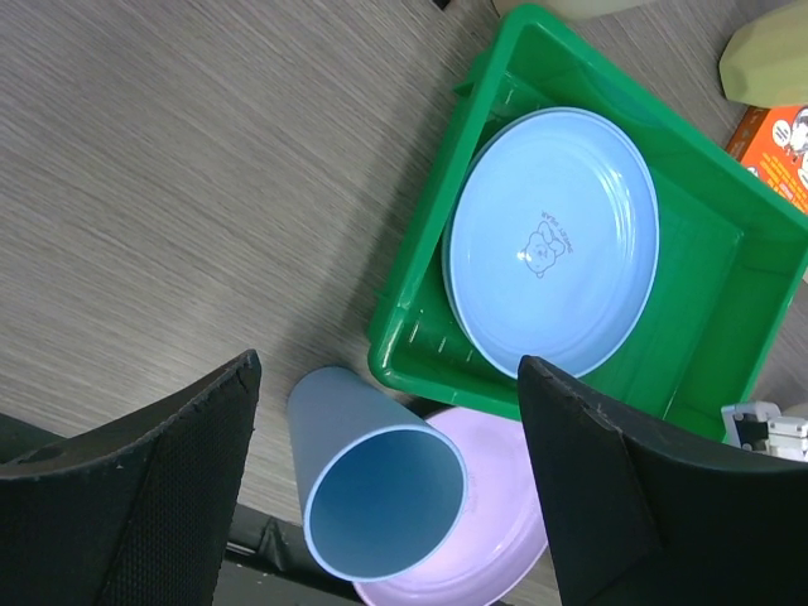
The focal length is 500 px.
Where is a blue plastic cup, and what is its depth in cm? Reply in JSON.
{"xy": [380, 476], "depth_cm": 31.1}
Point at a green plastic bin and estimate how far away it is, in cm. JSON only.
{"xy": [734, 240], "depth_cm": 48.9}
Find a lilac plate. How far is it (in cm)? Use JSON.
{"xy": [498, 542], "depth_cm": 44.4}
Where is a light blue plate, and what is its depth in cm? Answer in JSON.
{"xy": [551, 239], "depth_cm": 39.4}
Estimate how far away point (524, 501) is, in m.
0.446
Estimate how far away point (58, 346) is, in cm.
28.7
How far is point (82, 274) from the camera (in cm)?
28.4
